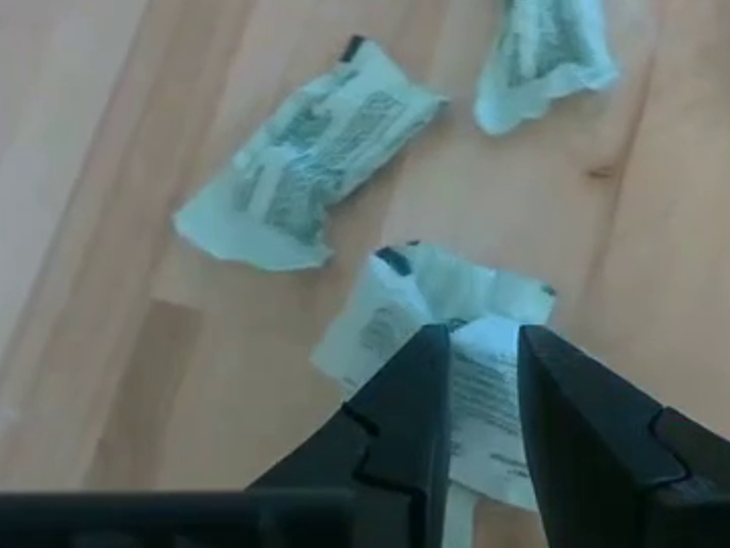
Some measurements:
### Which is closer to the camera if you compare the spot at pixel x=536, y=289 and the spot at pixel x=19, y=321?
the spot at pixel x=536, y=289

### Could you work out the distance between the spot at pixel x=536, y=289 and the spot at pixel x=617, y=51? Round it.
0.05 metres

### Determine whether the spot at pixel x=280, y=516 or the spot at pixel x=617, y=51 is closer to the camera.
the spot at pixel x=280, y=516

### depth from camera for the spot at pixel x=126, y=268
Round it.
0.15 metres

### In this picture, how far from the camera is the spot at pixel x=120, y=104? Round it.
0.15 metres

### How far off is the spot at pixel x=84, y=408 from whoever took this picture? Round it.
0.14 metres

